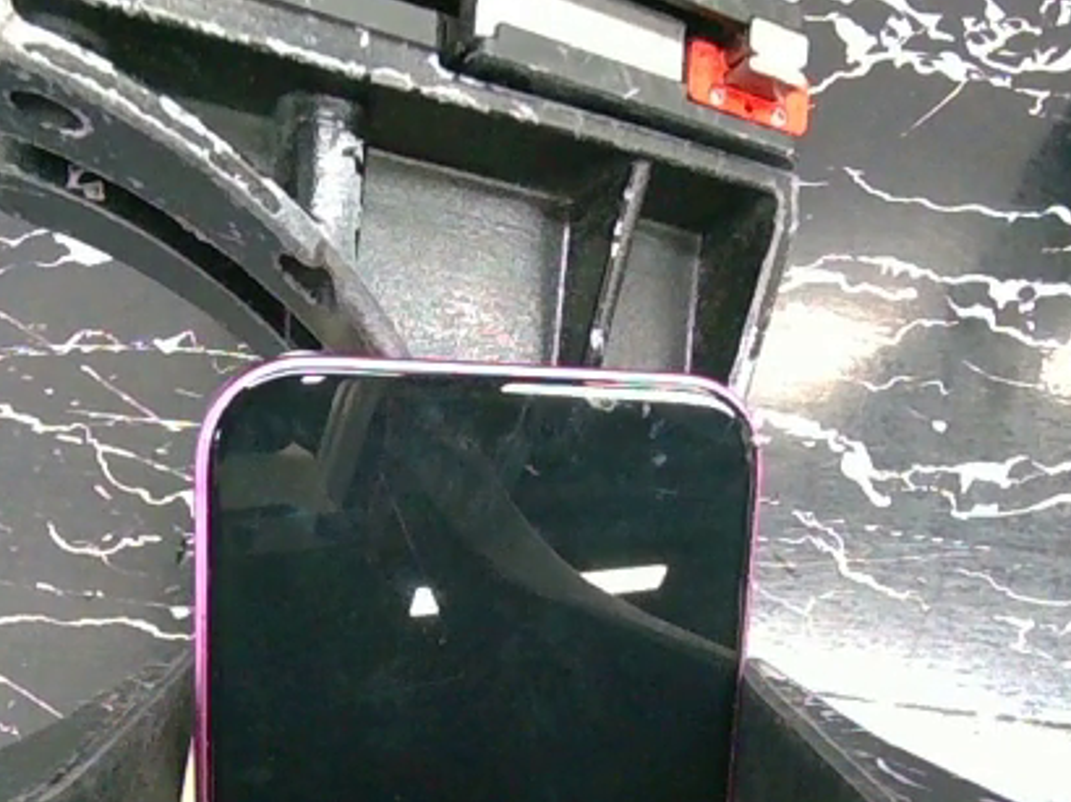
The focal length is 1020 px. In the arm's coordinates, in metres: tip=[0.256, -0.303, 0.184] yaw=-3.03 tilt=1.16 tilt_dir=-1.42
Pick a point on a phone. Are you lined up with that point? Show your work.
Phone: pixel (474, 570)
Spot straight below the gripper: (479, 685)
Error right in the image ≈ 0.002 m
Error up in the image ≈ 0.009 m
Image right, in the arm's axes = (cos(yaw), sin(yaw)) = (cos(-3.03), sin(-3.03)) = (-0.994, -0.111)
Image up, in the arm's axes = (-sin(yaw), cos(yaw)) = (0.111, -0.994)
Move = error right * image right + error up * image up = 0.002 * (-0.994, -0.111) + 0.009 * (0.111, -0.994) = (-0.001, -0.009) m
New position = tip + move = (0.256, -0.303) + (-0.001, -0.009) = (0.255, -0.312) m
Length of the move = sqrt((-0.001)^2 + (-0.009)^2) = 0.009 m
Lined up (within 0.02 m)? 0.009 < 0.02, so yes
